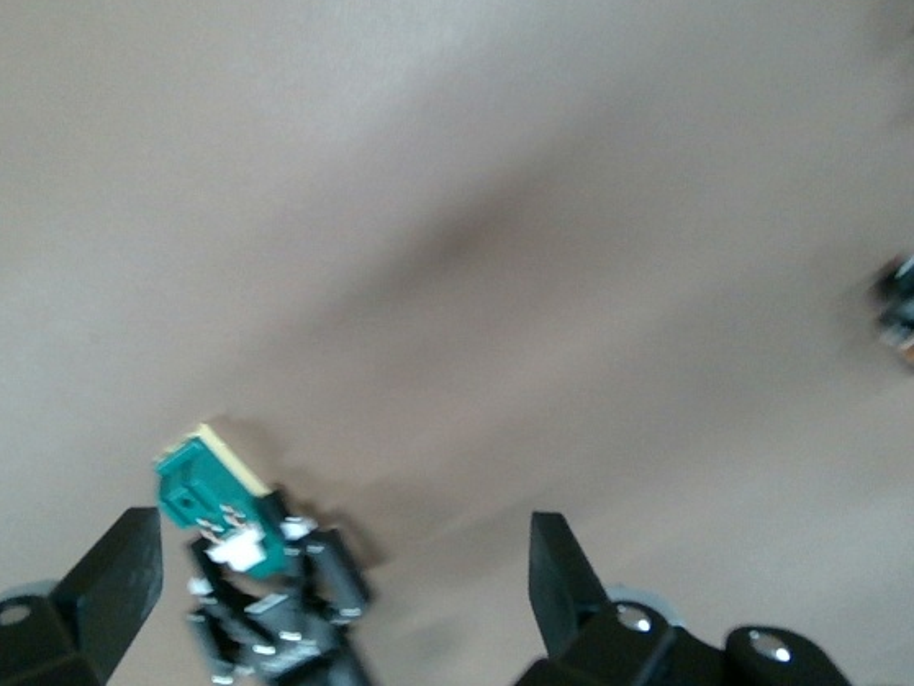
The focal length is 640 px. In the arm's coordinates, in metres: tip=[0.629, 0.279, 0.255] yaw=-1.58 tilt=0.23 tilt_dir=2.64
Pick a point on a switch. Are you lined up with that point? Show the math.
Switch: pixel (207, 487)
Where the gripper would land: (416, 262)
Error right in the picture ≈ -0.140 m
Error up in the picture ≈ -0.150 m
Picture right, in the arm's axes = (cos(yaw), sin(yaw)) = (cos(-1.58), sin(-1.58)) = (-0.009, -1.000)
Picture up, in the arm's axes = (-sin(yaw), cos(yaw)) = (1.000, -0.009)
Move = error right × picture right + error up × picture up = -0.140 × (-0.009, -1.000) + (-0.150) × (1.000, -0.009) = (-0.149, 0.141) m
New position = tip + move = (0.629, 0.279) + (-0.149, 0.141) = (0.480, 0.420) m
Distance to move = √((-0.149)² + 0.141²) = 0.205 m
Lined up (within 0.02 m)? 0.205 ≥ 0.02, so no
